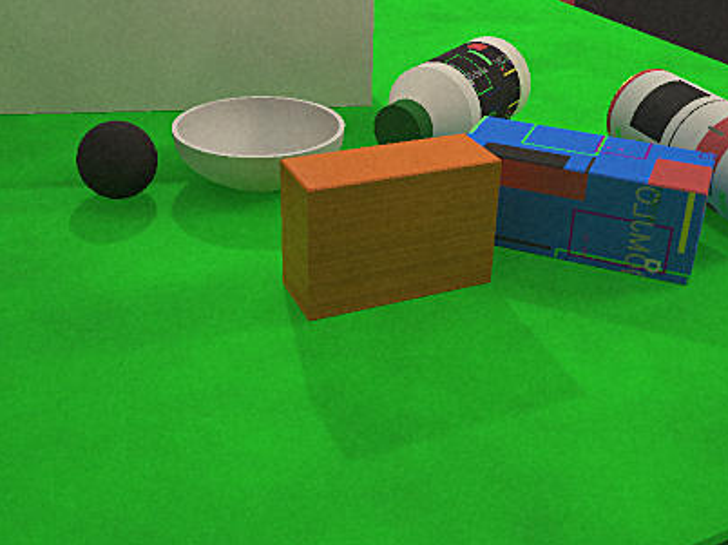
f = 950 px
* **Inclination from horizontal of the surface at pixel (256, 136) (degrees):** 41
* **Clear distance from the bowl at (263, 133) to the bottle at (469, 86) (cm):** 1.7
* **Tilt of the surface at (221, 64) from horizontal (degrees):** 90
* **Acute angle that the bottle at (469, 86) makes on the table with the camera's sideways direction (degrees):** 57
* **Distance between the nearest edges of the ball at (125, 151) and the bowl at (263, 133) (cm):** 1.0
